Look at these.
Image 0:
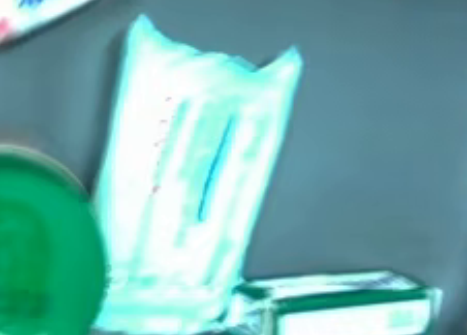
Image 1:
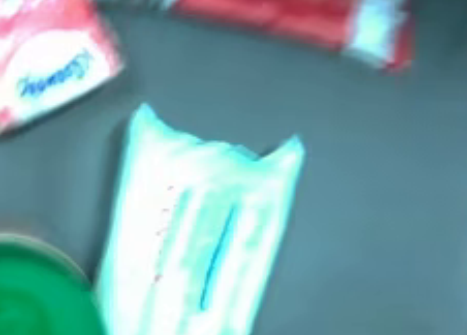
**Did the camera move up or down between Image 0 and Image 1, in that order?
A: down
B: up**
B

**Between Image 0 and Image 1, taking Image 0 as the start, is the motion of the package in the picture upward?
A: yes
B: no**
B

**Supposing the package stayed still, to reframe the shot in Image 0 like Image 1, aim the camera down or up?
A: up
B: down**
A

